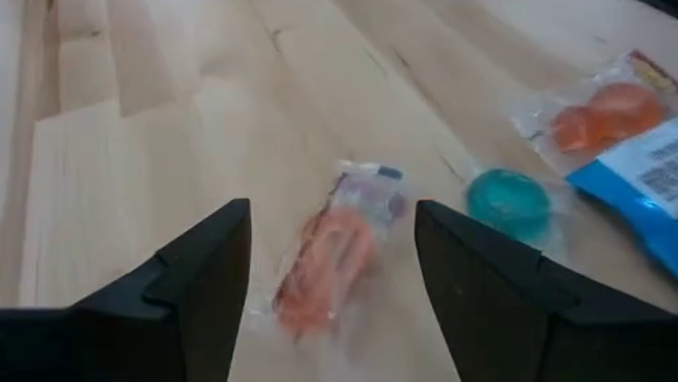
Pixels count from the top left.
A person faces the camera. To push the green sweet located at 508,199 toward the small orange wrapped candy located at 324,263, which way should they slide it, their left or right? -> right
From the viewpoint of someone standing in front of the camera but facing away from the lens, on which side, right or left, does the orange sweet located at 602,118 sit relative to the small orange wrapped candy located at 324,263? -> right
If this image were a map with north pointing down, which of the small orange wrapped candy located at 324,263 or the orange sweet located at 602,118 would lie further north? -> the small orange wrapped candy
